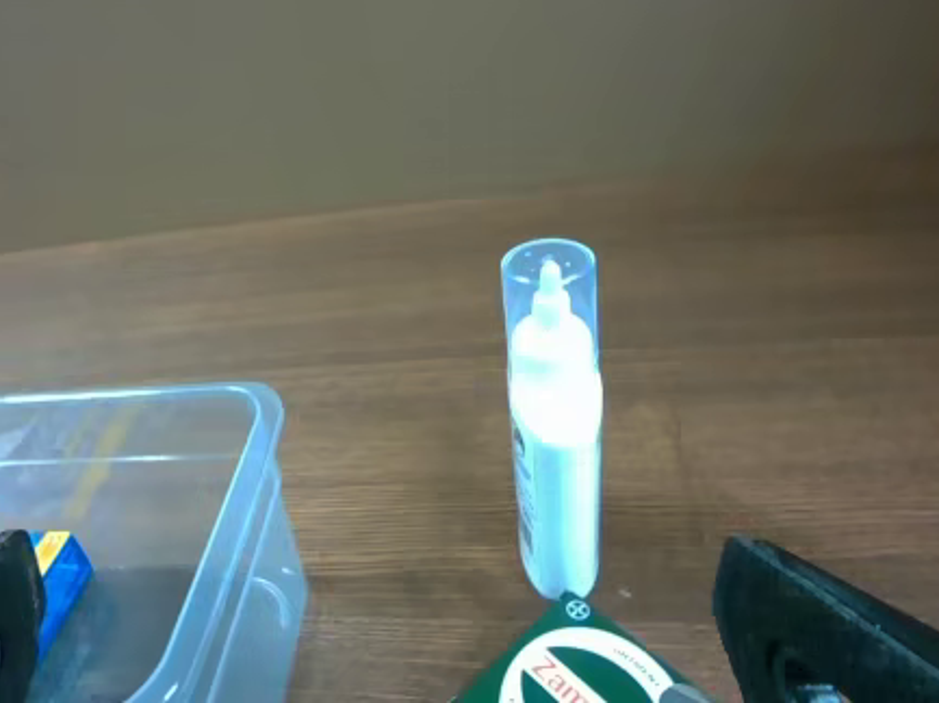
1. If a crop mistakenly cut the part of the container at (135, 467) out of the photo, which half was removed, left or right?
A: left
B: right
A
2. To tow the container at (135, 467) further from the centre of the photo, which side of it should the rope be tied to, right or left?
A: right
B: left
B
